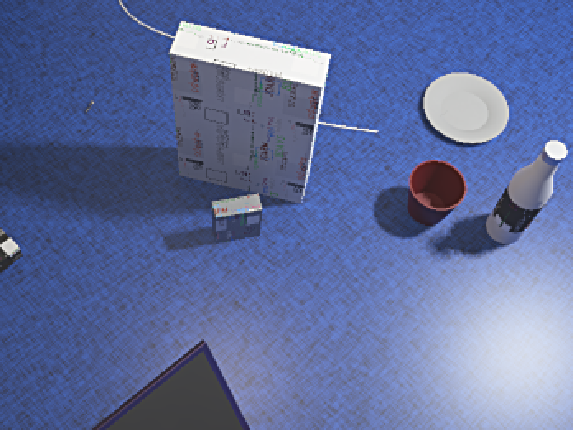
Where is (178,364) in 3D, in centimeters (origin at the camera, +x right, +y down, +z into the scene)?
(-13.2, 18.3, 98.9)

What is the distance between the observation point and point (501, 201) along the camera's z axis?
1.24m

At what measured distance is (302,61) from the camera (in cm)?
105.5

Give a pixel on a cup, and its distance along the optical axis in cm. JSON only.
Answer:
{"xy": [435, 191], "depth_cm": 132.6}

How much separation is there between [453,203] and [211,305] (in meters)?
0.41

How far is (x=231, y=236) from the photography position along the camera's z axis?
1.25 m

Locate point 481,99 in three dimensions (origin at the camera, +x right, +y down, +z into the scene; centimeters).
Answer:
(34.3, -20.3, 142.9)

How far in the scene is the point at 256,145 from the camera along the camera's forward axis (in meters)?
1.19

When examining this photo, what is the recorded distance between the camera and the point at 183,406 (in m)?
1.02

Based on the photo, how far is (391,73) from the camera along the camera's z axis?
144.8 centimetres

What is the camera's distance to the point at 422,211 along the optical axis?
1259 millimetres

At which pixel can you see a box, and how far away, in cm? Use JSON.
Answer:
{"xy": [246, 109], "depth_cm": 111.7}

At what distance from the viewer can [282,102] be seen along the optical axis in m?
1.09
